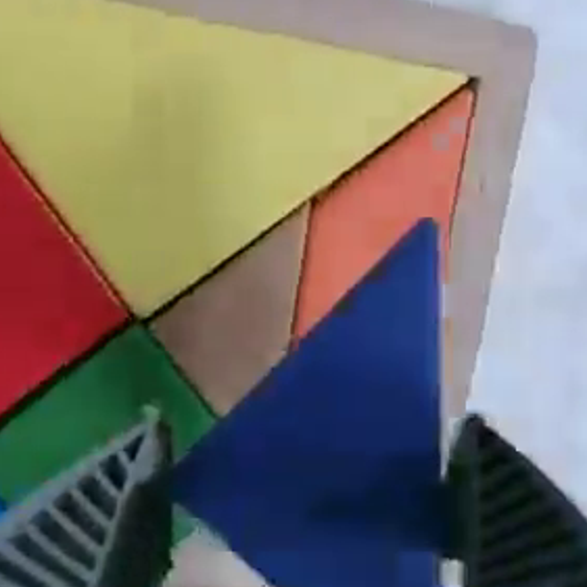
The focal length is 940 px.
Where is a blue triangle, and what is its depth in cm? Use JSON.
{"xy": [318, 477], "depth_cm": 11.8}
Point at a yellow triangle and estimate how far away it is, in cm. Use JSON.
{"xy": [174, 132], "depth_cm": 15.3}
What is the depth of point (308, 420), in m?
0.117
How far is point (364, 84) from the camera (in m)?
0.160
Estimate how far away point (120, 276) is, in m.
0.154
